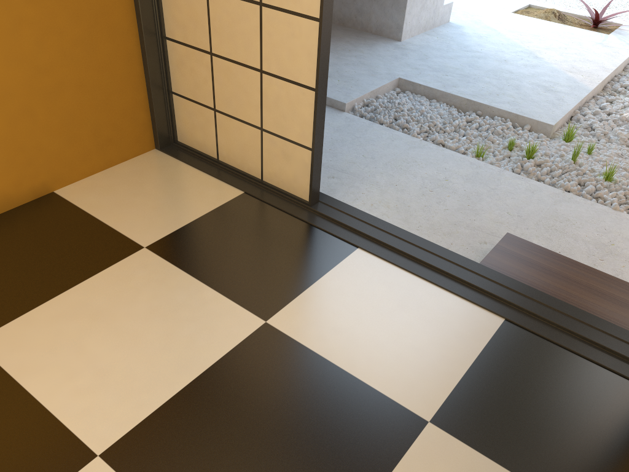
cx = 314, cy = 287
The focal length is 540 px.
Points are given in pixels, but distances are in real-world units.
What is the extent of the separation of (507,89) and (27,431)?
3.86 meters

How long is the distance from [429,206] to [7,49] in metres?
2.00

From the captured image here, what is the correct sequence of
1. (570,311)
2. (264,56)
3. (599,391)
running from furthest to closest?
(264,56) → (570,311) → (599,391)

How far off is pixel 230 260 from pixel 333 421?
33.8 inches

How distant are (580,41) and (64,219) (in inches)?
195

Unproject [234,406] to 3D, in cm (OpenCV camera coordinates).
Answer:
(-25, 36, 166)

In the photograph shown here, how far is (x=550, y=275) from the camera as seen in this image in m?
2.29

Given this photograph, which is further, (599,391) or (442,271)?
(442,271)

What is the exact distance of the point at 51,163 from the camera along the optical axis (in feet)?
8.00

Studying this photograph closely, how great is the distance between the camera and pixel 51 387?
1.67 metres

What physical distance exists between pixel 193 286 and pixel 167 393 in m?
0.51

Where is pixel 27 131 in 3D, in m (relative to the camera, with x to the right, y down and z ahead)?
(-1.21, -0.66, 2.29)

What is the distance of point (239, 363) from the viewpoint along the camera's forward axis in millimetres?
1787

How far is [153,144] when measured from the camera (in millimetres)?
2854

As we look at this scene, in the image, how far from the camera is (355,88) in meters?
3.88

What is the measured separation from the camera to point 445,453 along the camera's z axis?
1576 millimetres

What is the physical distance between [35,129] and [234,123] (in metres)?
0.86

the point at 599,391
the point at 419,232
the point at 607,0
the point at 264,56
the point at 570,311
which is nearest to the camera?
the point at 599,391

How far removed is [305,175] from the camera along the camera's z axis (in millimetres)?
2444

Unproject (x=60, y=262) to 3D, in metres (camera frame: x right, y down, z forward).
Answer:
(-1.00, -0.10, 2.13)

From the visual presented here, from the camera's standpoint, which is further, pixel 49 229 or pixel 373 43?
pixel 373 43

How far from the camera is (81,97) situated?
2414 millimetres

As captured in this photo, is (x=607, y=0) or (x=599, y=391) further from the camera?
(x=607, y=0)
